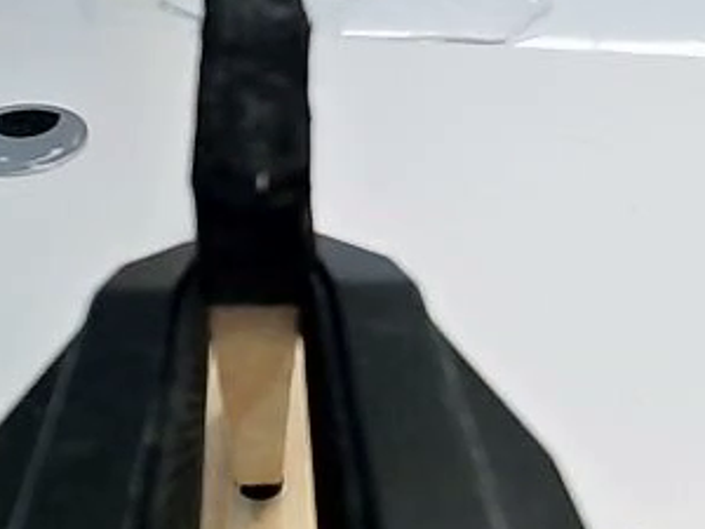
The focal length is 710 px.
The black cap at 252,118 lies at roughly 8 cm from the camera.
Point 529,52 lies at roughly 41 cm from the camera.
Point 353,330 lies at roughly 8 cm from the camera.
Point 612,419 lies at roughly 21 cm from the camera.
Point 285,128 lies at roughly 8 cm from the camera.
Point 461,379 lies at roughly 7 cm from the camera.
